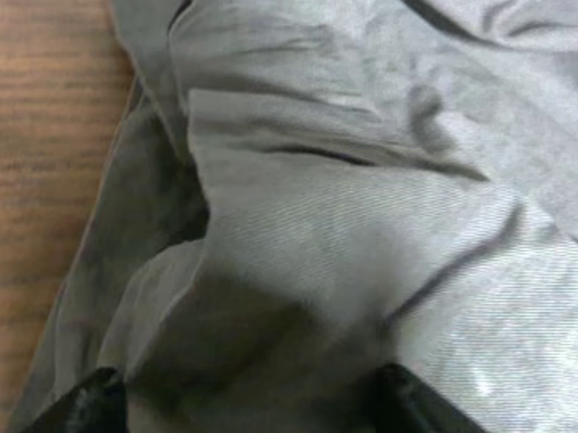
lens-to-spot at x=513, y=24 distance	16.6 centimetres
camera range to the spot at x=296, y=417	9.2 centimetres
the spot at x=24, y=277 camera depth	13.6 centimetres
